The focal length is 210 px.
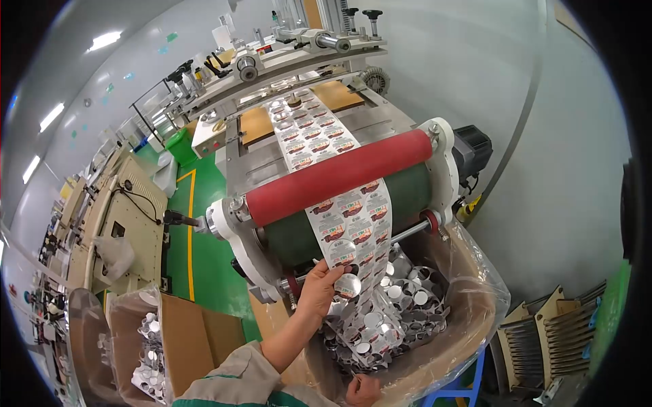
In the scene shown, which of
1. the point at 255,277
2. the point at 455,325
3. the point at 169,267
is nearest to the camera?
the point at 255,277

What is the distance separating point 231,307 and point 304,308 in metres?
1.35

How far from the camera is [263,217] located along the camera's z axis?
1.198 feet

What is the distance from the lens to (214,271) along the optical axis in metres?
1.64

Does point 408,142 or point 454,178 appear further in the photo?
point 454,178

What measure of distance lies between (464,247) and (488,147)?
32.4 centimetres

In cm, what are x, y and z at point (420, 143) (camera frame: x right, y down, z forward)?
(19.7, -13.1, 35.6)

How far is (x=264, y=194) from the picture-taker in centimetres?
35.3

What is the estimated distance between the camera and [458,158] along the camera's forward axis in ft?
1.53

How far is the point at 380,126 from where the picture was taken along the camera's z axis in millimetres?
486

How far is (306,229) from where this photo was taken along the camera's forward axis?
0.43m

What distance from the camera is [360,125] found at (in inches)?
19.68

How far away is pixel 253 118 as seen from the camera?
2.071ft

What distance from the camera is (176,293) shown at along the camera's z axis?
145.9 cm

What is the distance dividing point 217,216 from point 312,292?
0.21 metres

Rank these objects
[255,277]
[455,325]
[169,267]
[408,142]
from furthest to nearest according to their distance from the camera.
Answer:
[169,267], [455,325], [255,277], [408,142]

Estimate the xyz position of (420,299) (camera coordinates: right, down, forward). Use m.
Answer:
(0.412, 0.357, 0.716)

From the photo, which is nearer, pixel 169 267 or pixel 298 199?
pixel 298 199

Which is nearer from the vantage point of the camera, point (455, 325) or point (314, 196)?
point (314, 196)

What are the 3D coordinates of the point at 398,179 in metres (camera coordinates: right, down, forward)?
(0.169, -0.066, 0.417)

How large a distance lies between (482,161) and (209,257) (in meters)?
2.03

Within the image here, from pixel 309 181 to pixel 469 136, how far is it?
50.2cm

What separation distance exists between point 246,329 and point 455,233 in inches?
53.58
